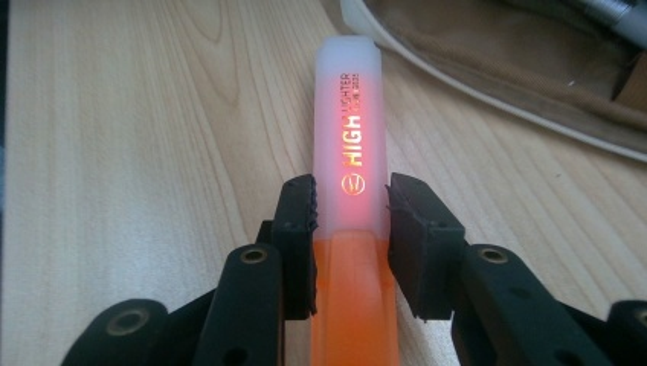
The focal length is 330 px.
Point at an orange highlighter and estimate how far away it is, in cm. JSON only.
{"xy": [353, 321], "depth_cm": 7.3}
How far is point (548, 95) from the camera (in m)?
0.13
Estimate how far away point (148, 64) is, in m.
0.16
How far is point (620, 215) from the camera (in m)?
0.12
